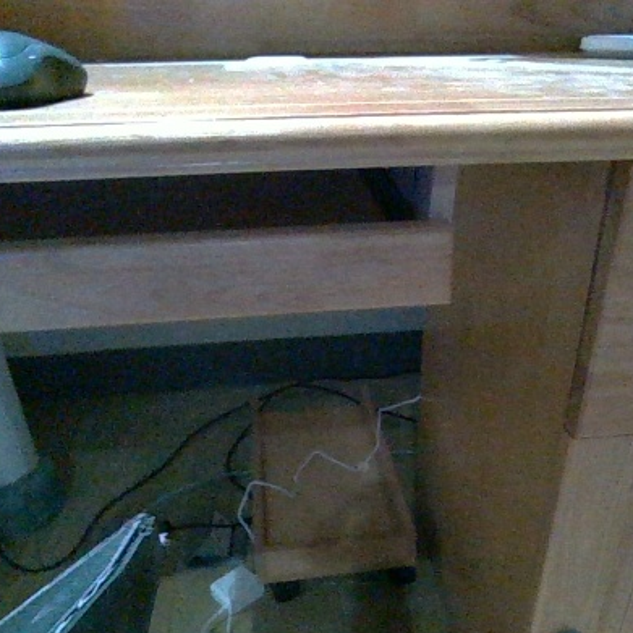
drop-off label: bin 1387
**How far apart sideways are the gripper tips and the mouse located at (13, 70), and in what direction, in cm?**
left: 21.5 cm

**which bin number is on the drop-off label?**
bin 1387

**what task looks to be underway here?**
Unclear, maybe working around a desk

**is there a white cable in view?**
Yes, there's a white cable under the desk.

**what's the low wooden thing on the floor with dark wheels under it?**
It's a small wooden rolling stand.

